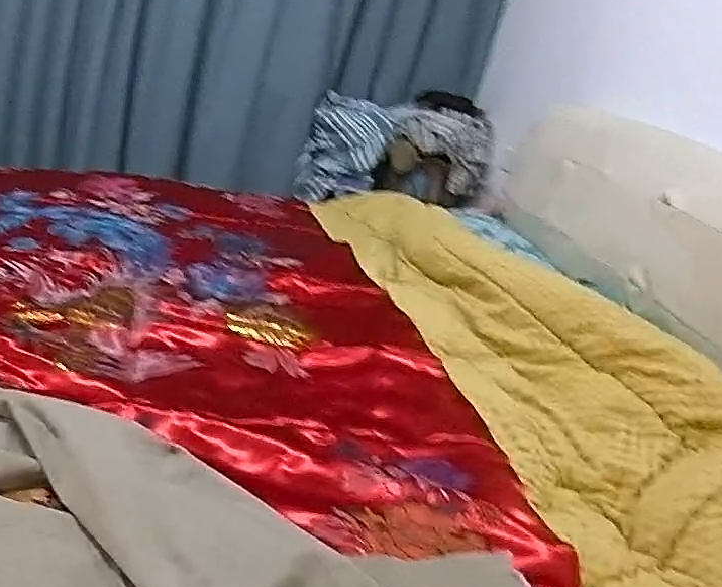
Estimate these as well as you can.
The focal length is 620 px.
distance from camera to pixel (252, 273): 1.167m.
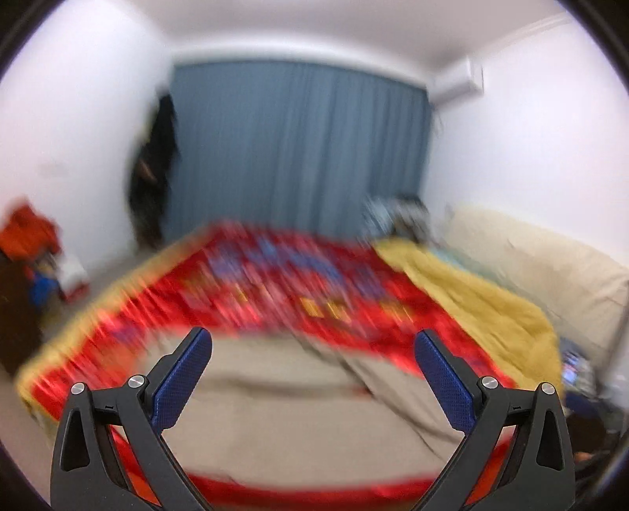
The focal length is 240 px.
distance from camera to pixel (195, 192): 2.465m.
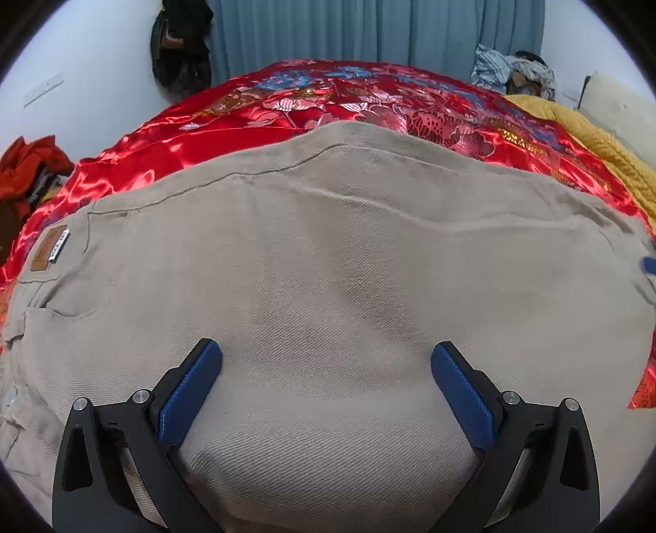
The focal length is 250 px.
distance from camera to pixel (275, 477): 0.063m.
